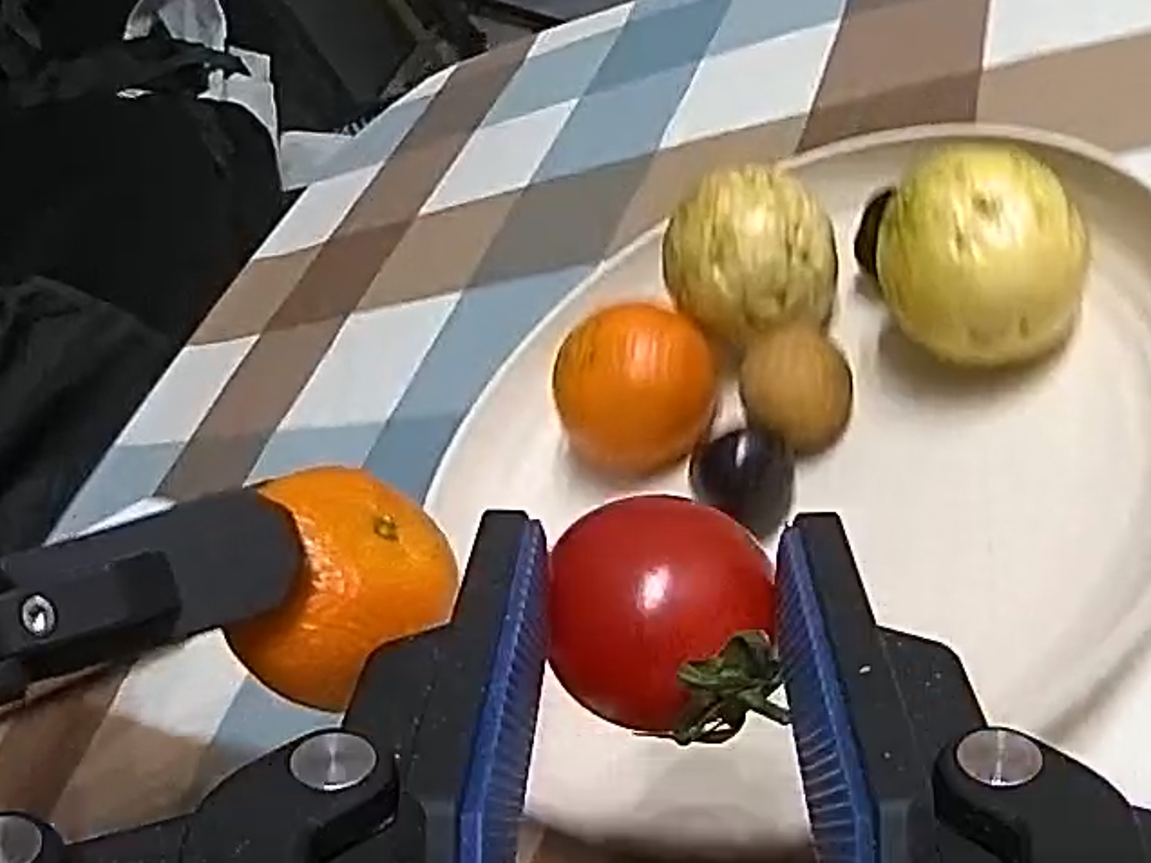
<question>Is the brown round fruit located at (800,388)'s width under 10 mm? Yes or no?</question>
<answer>no</answer>
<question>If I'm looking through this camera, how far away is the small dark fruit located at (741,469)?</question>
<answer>253 mm</answer>
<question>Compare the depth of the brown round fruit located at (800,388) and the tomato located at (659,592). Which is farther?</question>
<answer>the brown round fruit</answer>
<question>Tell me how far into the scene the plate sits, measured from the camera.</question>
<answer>224 mm</answer>
